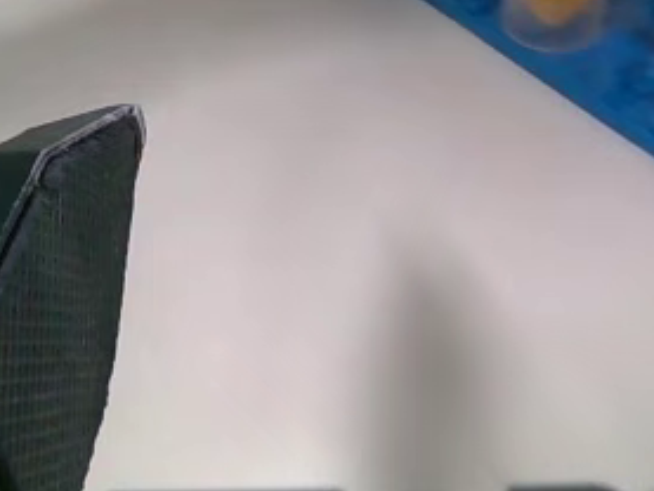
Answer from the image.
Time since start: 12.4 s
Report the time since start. The time since start is 12.4 s.
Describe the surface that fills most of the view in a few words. A plain, pale grey-white surface
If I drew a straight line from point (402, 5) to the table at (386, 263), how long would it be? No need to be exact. 99 mm
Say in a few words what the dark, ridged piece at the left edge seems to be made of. Dark plastic, possibly 3D-printed
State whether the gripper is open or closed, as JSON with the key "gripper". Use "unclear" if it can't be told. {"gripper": "unclear"}
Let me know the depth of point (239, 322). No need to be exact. 186 mm
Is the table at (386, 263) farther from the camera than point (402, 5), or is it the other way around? point (402, 5)
